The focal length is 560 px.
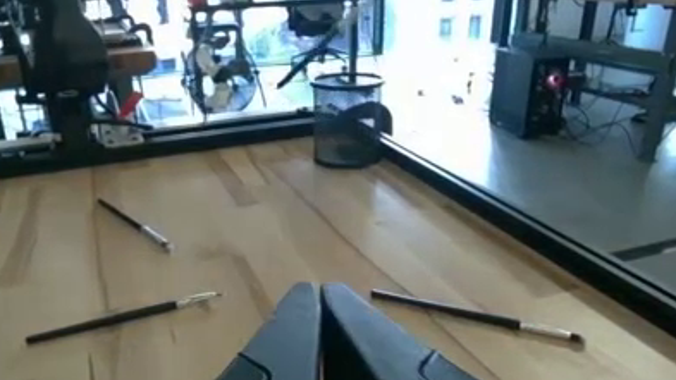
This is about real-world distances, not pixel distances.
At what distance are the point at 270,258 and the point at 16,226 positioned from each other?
0.876 feet

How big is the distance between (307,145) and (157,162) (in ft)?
0.654

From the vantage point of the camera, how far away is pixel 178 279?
435 mm

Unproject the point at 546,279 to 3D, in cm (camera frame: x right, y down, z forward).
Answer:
(15.7, 6.9, 44.4)

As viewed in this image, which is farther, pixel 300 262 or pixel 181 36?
pixel 181 36

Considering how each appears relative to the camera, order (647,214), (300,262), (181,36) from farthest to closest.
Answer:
(181,36) → (647,214) → (300,262)

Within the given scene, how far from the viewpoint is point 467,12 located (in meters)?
4.880

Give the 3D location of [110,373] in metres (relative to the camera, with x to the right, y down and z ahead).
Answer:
(-0.141, 0.114, 0.329)

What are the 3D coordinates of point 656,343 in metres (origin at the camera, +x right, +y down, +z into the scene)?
(0.201, 0.098, 0.375)

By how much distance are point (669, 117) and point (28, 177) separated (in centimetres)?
327.9

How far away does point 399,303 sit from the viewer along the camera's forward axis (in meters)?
0.413

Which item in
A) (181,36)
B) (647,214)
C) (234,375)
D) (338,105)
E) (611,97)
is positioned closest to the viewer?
(234,375)

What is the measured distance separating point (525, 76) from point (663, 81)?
0.683 m

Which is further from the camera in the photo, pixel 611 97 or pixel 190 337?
pixel 611 97

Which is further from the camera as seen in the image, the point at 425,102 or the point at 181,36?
the point at 425,102

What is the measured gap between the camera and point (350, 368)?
0.080 m

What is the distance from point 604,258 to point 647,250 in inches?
79.61

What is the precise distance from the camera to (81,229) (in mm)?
518

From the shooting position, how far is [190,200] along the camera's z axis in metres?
0.583

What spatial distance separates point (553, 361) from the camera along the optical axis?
0.356 m

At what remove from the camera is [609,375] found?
13.62 inches

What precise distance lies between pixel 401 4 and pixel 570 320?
478.5cm

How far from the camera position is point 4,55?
1511mm
